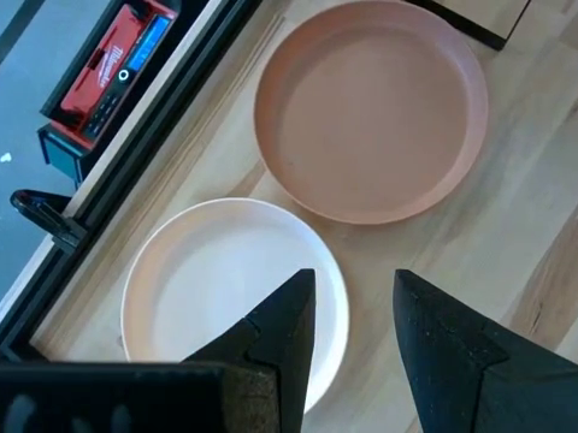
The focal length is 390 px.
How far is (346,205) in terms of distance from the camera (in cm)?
32.1

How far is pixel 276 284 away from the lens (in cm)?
32.7

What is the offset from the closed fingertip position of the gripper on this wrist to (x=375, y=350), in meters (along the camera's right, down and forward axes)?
(0.048, 0.086, 0.194)

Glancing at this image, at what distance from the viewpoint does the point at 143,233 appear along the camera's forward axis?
35.9cm

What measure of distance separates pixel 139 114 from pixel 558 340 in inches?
15.51

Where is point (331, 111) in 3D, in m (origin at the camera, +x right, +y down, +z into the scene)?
(0.037, -0.090, 0.333)

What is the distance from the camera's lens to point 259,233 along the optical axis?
33.5 cm

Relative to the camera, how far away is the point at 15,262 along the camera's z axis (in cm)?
144.3

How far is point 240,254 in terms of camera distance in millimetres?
336

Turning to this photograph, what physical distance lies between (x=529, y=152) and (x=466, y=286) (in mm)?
119

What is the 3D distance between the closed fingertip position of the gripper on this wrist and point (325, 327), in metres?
0.215

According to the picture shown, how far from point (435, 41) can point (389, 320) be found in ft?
0.765

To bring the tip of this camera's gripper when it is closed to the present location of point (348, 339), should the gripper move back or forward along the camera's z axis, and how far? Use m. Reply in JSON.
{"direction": "forward", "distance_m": 0.200}

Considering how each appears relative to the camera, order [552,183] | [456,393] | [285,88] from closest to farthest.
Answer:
1. [456,393]
2. [552,183]
3. [285,88]

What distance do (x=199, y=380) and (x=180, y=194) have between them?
0.334 meters

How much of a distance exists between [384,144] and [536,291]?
16.5 cm

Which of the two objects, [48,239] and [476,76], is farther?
[48,239]

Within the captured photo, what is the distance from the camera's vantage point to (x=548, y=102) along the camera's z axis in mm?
294

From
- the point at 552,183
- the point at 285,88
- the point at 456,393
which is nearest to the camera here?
the point at 456,393

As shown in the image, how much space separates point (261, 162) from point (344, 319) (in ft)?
0.489

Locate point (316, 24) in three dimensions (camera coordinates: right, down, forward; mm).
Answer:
(23, -162, 329)

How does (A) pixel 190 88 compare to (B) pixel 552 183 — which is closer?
(B) pixel 552 183

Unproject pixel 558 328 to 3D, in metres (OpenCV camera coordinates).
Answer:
(0.203, 0.085, 0.274)

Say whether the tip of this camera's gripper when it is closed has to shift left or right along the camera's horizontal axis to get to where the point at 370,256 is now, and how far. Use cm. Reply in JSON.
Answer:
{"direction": "right", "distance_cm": 4.6}

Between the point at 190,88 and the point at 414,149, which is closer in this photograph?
the point at 414,149

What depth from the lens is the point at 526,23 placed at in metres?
0.305

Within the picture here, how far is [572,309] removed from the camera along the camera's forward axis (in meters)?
0.273
